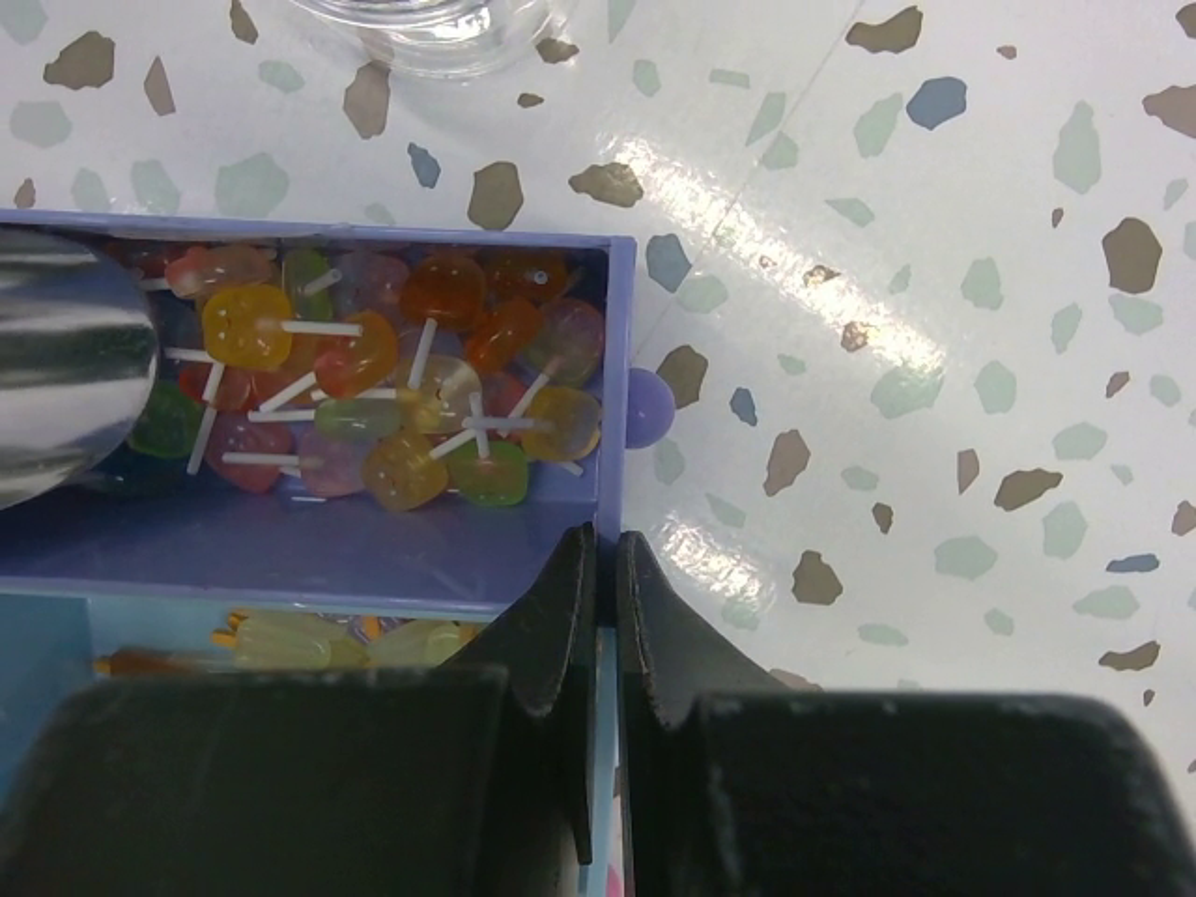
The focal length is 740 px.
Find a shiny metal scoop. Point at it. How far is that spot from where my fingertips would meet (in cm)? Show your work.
Where the fingertips would meet: pixel (605, 548), depth ≈ 14.9 cm
Shiny metal scoop: pixel (77, 327), depth ≈ 15.0 cm
Forward = object depth - fingertip depth = 15.0 - 14.9 = 0.1 cm
Right of the fingertips ≈ -10.9 cm
Down from the fingertips ≈ -4.5 cm
Straight-line distance = √(forward² + right² + down²) = √(0.1² + (-10.9)² + (-4.5)²) = 11.8 cm
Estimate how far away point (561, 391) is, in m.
0.19
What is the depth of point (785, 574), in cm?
23.0
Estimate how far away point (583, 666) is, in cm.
8.3
